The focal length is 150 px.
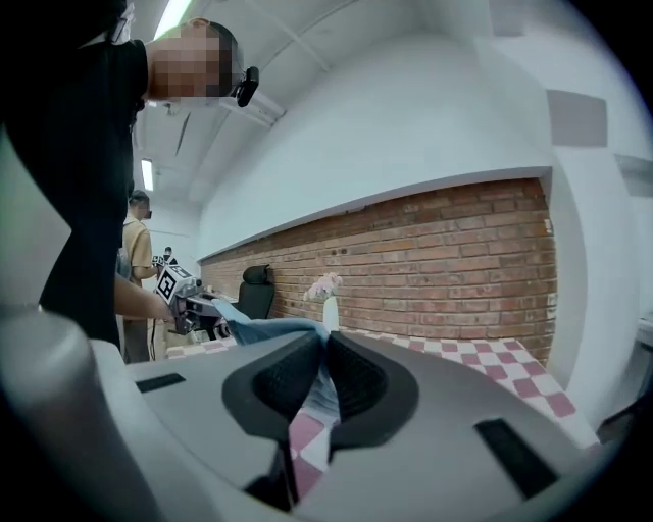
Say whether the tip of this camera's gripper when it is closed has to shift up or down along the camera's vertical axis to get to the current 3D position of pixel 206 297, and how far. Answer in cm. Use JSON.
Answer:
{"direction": "down", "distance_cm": 4.8}

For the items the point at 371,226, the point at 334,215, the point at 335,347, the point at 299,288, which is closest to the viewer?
the point at 335,347

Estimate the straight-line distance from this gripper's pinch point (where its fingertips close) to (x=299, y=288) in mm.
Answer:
1030

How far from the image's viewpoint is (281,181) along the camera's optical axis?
1.134 meters

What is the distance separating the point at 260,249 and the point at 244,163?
1314mm

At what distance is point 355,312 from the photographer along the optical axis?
82.3cm

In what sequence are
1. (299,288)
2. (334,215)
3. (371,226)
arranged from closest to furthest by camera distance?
(371,226) → (334,215) → (299,288)

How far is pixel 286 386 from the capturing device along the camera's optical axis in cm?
7.0

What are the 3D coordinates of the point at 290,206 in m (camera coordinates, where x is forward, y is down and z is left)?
(1.026, -0.357, 0.259)

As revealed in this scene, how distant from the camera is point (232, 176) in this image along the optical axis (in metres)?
2.027

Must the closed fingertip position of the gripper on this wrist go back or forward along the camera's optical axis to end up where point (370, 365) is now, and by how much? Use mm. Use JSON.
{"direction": "back", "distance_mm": 39}

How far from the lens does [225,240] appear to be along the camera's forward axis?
183.1 centimetres

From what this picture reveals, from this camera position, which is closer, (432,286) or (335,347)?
(335,347)

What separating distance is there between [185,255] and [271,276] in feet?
12.917

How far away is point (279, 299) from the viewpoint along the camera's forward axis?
124.3 cm

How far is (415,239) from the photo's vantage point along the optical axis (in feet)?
2.184

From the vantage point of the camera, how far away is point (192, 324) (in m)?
0.280

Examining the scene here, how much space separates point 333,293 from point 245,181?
173.0 cm

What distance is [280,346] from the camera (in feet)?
0.270

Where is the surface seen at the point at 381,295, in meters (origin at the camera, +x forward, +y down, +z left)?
(0.748, 0.192, -0.273)

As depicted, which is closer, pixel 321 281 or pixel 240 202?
pixel 321 281

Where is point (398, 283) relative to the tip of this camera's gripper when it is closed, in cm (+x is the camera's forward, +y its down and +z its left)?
(59.3, 7.5, -35.1)

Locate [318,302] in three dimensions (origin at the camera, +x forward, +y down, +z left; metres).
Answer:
(0.984, 0.294, 0.057)

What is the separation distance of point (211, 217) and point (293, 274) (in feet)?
8.650

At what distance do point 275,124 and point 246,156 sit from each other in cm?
67.4

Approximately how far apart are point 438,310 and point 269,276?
127.8cm
